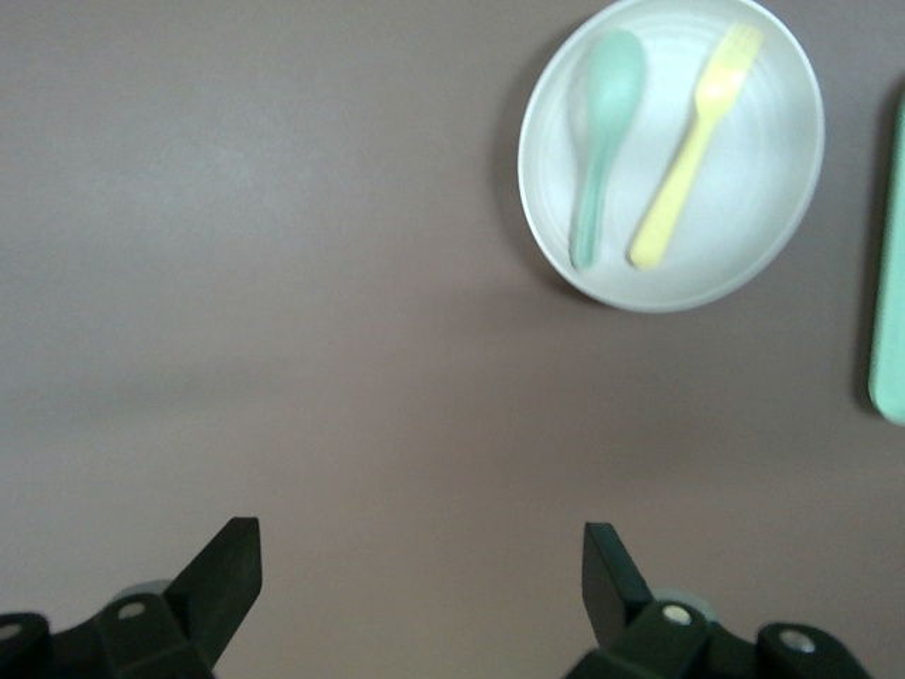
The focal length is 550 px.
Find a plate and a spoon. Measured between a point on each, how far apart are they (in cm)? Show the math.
Plate: at (750, 198), depth ≈ 38.7 cm
Spoon: at (617, 57), depth ≈ 34.0 cm
Difference across the image ≈ 13.2 cm
Depth difference = 38.7 - 34.0 = 4.7 cm
Distance = sqrt(difference across the image^2 + depth difference^2) = sqrt(13.2^2 + 4.7^2) = 14.0 cm
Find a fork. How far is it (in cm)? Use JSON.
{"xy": [717, 88], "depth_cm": 35.9}
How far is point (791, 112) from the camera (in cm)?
37.0
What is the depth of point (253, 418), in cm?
42.5
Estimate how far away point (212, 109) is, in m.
0.358
